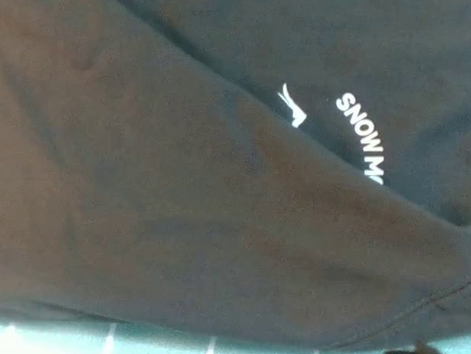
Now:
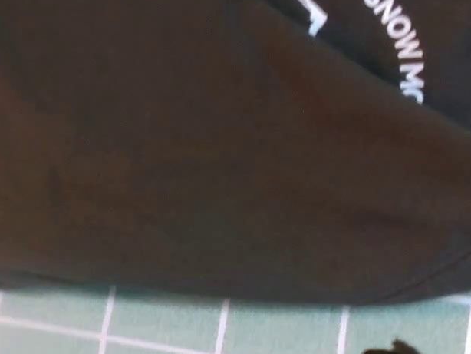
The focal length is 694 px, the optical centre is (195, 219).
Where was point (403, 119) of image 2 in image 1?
[367, 194]
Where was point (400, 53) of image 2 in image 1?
[364, 147]
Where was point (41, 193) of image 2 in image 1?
[58, 241]
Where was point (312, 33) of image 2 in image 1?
[294, 126]
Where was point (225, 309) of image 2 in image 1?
[210, 351]
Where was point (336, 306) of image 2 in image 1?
[307, 353]
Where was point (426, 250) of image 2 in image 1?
[384, 308]
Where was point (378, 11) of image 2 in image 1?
[348, 114]
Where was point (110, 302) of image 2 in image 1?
[109, 339]
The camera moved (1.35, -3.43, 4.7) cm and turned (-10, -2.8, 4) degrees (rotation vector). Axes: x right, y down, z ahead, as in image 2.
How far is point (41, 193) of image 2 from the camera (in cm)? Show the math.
Same point in image 1: (58, 241)
Lens distortion: small
Corrected for the turn = (58, 241) rotated by (10, 2.8, -4) degrees = (90, 128)
Disparity in y = 128 - 193 = -65 px
Pixels from centre = 128 - 219 = -91 px
Depth = (focal length × move down - pixels from centre × move ahead) / disparity = (694 × (-3.43) - (-91) × 4.7) / (-65) = (-2380.42 - (-427.7)) / (-65) = -1952.72 / (-65) = 30.0 cm
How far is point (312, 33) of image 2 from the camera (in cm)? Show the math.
Same point in image 1: (294, 126)
Lens distortion: small
Corrected for the turn = (294, 126) rotated by (10, 2.8, -4) degrees = (322, -11)
Disparity in y = -11 - 33 = -44 px
Pixels from centre = -11 - 219 = -230 px
Depth = (focal length × move down - pixels from centre × move ahead) / disparity = (694 × (-3.43) - (-230) × 4.7) / (-44) = (-2380.42 - (-1081)) / (-44) = -1299.42 / (-44) = 29.5 cm
